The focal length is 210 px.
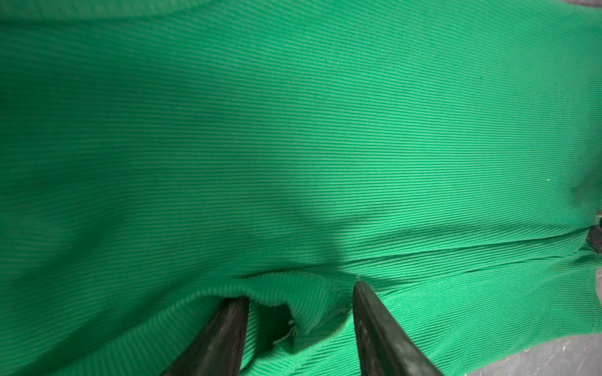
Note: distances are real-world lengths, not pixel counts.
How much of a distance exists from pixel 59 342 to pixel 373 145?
13.8 cm

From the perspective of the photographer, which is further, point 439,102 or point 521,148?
point 521,148

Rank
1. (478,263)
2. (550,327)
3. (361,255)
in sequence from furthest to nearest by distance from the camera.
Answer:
(550,327) > (478,263) > (361,255)

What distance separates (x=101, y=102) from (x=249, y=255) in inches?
2.90

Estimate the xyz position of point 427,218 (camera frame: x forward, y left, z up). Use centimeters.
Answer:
(11.5, -7.0, -1.9)

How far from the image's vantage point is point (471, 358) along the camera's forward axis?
0.15 meters

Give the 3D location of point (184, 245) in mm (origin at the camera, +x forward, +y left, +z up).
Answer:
(83, 46, -24)

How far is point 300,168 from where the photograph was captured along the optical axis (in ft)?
0.30

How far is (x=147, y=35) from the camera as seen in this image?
0.228 ft

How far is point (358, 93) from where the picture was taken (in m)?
0.09

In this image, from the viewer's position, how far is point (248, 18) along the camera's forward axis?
0.249 ft

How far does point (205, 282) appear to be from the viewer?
0.284 feet

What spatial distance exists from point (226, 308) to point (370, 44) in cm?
11.6

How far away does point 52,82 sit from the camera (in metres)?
0.07

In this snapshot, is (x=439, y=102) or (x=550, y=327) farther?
(x=550, y=327)

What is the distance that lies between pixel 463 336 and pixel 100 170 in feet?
0.72

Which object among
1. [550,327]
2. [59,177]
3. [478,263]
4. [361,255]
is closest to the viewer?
[59,177]

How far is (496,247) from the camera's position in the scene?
0.14 meters

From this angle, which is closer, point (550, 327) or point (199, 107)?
point (199, 107)

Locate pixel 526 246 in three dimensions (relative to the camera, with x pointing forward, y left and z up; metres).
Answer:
(0.150, -0.161, -0.043)

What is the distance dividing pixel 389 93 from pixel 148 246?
11.8 centimetres

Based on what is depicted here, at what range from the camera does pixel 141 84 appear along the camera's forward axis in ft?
0.23

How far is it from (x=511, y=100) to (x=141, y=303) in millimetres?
214
